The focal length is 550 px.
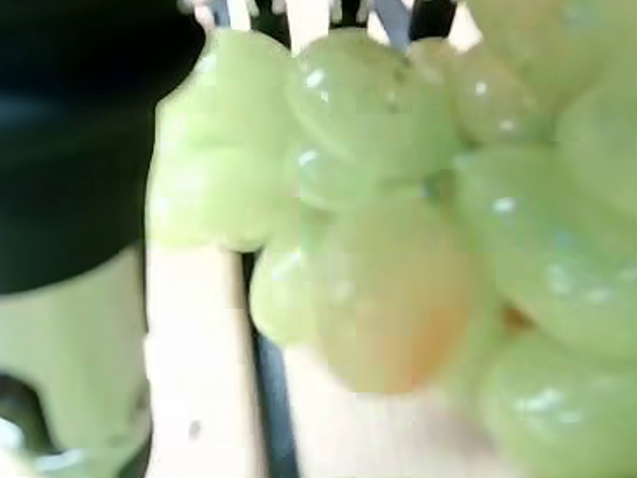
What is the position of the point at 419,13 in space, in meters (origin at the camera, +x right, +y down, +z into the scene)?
(0.027, -0.060, 0.144)

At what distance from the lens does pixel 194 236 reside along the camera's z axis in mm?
133

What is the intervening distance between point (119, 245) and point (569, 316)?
0.07 metres

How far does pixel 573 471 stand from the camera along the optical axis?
101mm

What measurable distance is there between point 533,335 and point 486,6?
0.200ft

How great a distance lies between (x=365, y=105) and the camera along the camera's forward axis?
0.329 feet

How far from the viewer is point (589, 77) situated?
103 mm

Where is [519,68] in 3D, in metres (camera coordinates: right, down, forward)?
(0.037, -0.032, 0.104)

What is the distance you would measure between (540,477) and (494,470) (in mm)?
27

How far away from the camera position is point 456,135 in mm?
110

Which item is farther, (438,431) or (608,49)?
(438,431)

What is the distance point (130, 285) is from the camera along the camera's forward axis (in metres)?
0.07

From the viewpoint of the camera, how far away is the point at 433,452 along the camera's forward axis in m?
0.14

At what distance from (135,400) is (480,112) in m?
0.08

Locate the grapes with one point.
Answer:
(527, 238)

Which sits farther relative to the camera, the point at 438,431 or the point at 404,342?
the point at 438,431

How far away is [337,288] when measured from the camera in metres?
0.10
